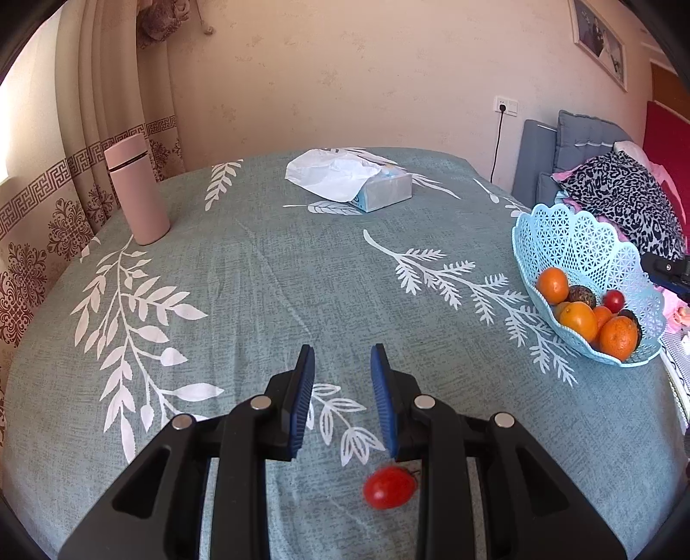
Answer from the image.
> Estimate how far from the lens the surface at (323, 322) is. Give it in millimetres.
214 millimetres.
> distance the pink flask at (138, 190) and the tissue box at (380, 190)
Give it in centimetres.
33.7 centimetres.
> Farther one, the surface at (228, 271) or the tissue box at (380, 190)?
The tissue box at (380, 190).
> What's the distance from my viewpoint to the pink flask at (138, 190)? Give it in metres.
0.270 metres.
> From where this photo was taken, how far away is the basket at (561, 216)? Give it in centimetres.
24.0 centimetres.
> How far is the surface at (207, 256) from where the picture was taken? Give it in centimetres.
28.1 centimetres.
